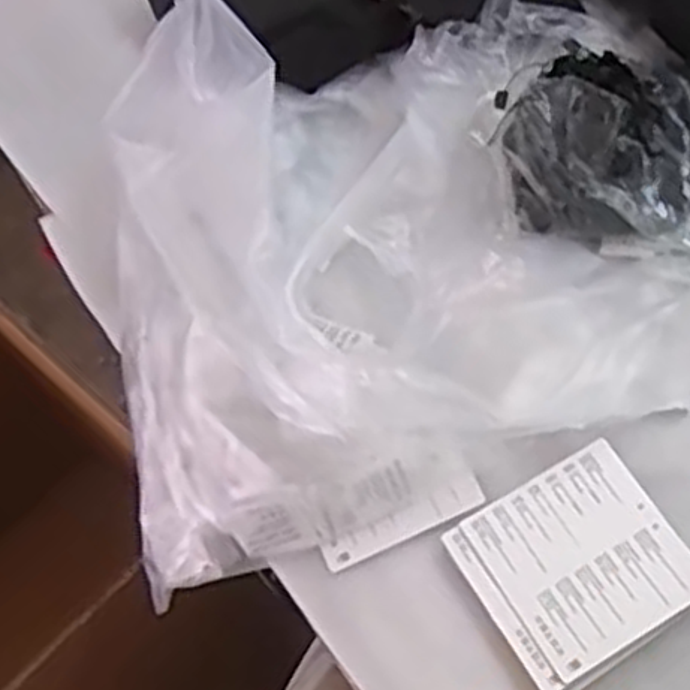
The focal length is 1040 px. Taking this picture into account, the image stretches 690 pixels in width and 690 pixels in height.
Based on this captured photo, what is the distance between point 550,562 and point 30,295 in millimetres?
1281

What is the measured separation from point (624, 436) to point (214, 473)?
215 millimetres

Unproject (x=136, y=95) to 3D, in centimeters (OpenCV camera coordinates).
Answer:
(-12.3, -14.9, 66.6)

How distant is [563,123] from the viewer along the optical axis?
1.873 feet

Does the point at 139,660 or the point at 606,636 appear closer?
the point at 606,636

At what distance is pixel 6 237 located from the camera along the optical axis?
5.314 feet

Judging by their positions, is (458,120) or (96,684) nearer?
(458,120)

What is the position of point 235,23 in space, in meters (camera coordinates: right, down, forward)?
(-0.061, -0.184, 0.634)

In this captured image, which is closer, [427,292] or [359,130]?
[427,292]

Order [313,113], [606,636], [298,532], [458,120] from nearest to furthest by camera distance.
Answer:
1. [606,636]
2. [298,532]
3. [458,120]
4. [313,113]

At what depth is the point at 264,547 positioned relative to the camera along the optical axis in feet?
1.784

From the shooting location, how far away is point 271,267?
554 millimetres

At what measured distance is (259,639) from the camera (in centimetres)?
77.4

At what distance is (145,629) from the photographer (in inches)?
29.37

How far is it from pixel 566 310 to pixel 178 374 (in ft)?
0.673

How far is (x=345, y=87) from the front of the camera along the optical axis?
27.47 inches

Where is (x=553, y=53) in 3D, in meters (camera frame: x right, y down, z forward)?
(0.125, -0.174, 0.630)

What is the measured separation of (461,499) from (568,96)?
0.738 feet

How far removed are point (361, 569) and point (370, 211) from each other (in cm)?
18.9

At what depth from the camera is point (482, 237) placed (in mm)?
548

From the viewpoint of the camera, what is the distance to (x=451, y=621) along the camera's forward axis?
51.8cm

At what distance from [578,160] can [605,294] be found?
8.0 cm

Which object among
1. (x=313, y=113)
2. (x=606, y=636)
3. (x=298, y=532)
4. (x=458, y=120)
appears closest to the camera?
(x=606, y=636)
